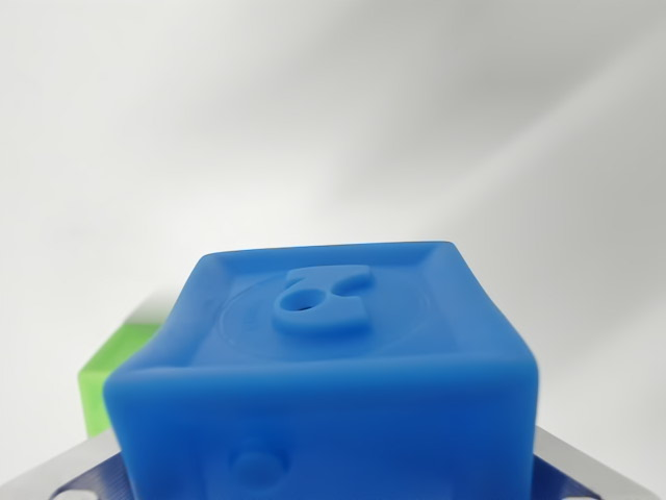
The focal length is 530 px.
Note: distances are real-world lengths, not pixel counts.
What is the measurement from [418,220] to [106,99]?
16.9 centimetres

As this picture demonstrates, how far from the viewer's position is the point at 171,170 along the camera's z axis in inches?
10.76

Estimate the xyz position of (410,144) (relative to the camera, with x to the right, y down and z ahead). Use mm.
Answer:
(35, -55, 268)

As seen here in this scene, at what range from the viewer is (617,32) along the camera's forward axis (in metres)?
0.250

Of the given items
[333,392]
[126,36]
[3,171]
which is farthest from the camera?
[3,171]

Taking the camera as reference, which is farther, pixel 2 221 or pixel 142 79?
pixel 2 221

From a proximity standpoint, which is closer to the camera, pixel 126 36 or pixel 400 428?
pixel 400 428

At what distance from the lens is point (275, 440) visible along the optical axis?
7.1 centimetres

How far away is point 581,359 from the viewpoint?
303mm

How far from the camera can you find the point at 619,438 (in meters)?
0.319

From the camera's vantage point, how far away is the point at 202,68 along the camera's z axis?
25.8cm

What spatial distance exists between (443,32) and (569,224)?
0.118m

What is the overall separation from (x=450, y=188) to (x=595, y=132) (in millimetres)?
76

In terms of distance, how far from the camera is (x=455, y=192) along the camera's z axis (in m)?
0.275

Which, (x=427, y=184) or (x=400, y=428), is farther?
(x=427, y=184)

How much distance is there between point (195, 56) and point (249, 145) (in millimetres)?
48

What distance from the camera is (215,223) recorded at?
0.282 m

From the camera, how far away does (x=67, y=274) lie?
29.2 centimetres

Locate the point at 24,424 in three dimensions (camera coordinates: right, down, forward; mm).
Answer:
(-192, 105, 322)

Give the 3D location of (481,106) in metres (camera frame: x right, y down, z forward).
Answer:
(0.069, -0.072, 0.262)

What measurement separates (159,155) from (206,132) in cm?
2.7

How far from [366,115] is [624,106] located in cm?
12.6

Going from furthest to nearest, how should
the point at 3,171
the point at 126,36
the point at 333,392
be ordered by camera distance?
the point at 3,171, the point at 126,36, the point at 333,392
